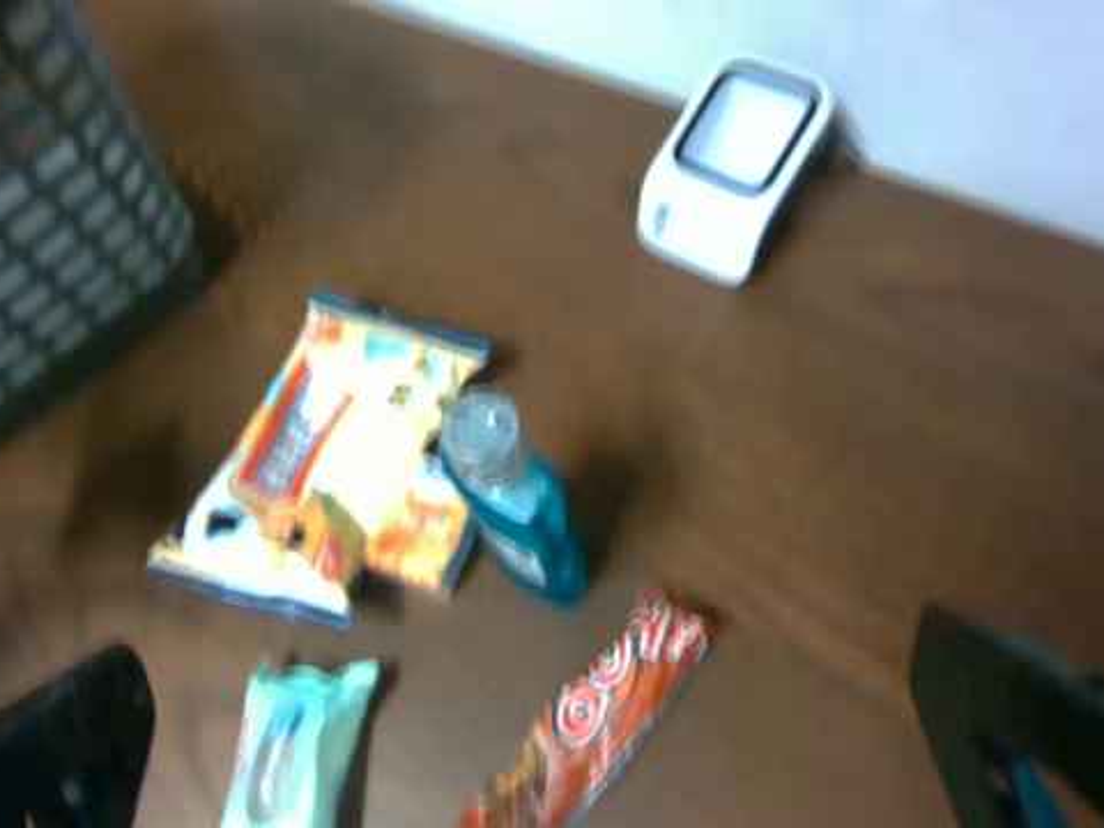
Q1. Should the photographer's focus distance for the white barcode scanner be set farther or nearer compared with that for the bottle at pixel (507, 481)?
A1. Farther

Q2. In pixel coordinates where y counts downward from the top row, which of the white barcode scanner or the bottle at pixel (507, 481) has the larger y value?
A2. The bottle

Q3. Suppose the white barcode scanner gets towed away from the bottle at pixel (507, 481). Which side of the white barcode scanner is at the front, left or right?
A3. Right

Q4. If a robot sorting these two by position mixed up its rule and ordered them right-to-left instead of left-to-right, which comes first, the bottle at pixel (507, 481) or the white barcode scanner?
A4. The white barcode scanner

